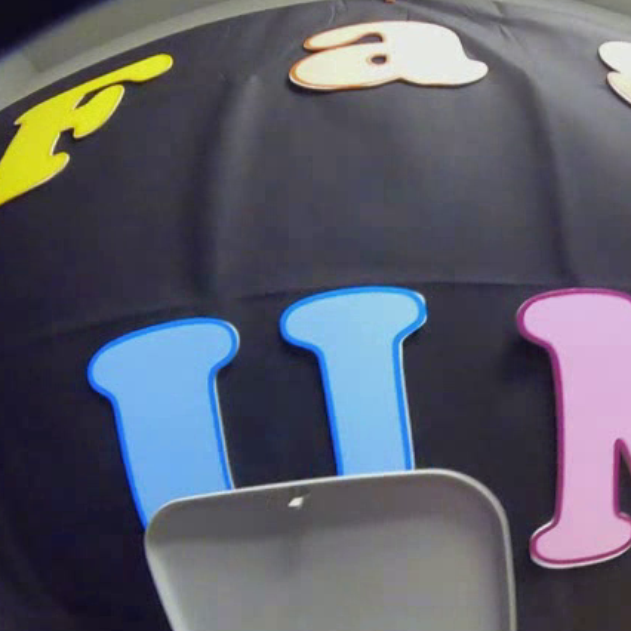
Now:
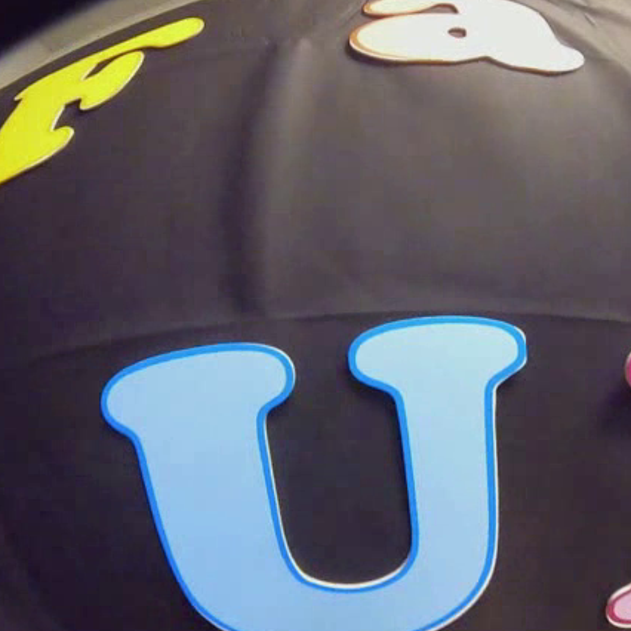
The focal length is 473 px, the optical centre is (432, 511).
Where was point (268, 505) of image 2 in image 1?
[218, 452]
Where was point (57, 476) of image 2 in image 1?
[47, 440]
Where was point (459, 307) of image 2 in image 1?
[373, 280]
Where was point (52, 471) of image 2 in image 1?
[44, 437]
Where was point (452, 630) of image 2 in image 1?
hidden
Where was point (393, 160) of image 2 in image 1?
[318, 169]
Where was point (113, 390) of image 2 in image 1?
[96, 363]
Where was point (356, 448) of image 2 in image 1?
[290, 400]
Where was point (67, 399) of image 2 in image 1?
[59, 373]
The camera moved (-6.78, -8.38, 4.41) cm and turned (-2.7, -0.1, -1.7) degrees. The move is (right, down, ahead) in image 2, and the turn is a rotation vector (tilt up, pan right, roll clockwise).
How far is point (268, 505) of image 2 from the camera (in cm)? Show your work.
In image 1: (218, 452)
Lens distortion: too large to triangulate
Depth ~ 36.8 cm
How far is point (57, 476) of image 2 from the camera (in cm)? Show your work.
In image 1: (47, 440)
Lens distortion: too large to triangulate
Depth ~ 35.2 cm
